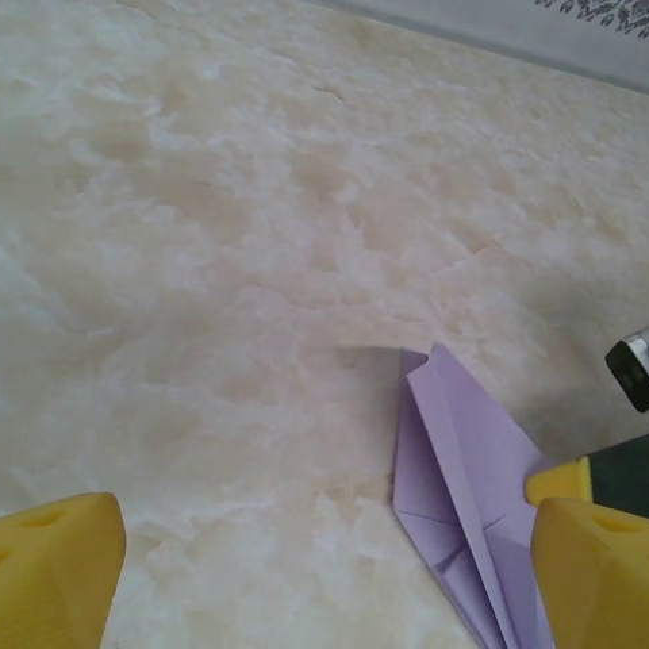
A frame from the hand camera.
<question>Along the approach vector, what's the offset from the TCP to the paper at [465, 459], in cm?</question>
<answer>It's 18 centimetres.</answer>
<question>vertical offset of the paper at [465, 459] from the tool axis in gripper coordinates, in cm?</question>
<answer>The gripper should go 13 centimetres down.</answer>
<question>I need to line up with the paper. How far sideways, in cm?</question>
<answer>Probably 8 centimetres right.</answer>
